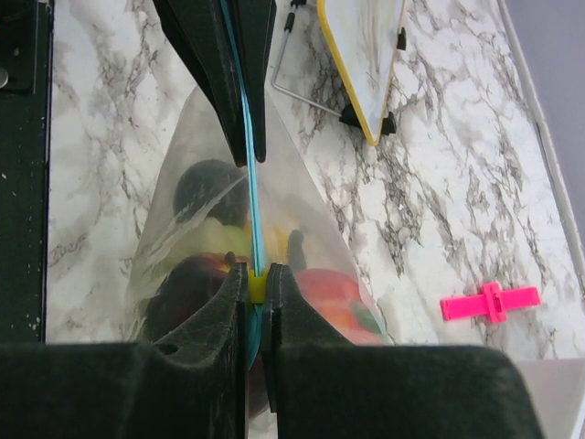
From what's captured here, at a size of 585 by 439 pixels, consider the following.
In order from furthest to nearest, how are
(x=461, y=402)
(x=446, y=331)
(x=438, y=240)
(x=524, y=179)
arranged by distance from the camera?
(x=524, y=179)
(x=438, y=240)
(x=446, y=331)
(x=461, y=402)

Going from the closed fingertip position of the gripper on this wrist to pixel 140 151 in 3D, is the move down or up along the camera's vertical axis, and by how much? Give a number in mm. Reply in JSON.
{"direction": "up", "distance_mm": 90}

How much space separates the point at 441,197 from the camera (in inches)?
21.41

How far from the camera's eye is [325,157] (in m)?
0.489

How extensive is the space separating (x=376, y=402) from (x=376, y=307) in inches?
17.60

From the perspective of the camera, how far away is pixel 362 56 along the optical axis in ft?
1.397

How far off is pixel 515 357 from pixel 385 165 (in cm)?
30.1

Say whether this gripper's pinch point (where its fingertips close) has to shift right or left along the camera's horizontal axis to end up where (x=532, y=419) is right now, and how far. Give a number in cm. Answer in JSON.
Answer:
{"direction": "right", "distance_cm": 3.0}

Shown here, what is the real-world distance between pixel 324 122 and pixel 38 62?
319 millimetres

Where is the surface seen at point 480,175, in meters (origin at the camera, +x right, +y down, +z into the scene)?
(0.274, -0.065, 0.585)

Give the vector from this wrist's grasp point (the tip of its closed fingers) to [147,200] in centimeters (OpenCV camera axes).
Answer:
(-13.5, -3.8, 24.7)

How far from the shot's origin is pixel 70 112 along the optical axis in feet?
1.276

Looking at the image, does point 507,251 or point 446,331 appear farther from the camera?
point 507,251

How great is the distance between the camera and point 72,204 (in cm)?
36.7

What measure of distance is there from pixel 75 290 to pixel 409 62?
0.533 metres

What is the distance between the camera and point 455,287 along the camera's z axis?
51.1 cm

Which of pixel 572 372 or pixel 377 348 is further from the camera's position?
pixel 572 372

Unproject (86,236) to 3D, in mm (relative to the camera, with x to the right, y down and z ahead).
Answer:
(-193, 16, 364)

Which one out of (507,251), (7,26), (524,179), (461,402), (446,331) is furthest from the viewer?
(524,179)

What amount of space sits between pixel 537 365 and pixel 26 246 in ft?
1.767

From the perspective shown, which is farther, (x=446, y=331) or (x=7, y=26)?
(x=446, y=331)

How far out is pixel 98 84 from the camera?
16.01 inches

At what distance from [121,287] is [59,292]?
5.1 centimetres

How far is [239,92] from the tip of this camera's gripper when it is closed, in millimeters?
68

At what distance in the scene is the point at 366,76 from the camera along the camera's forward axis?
0.443 m

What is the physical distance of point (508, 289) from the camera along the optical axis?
545mm

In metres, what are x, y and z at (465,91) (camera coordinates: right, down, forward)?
(0.270, -0.199, 0.624)
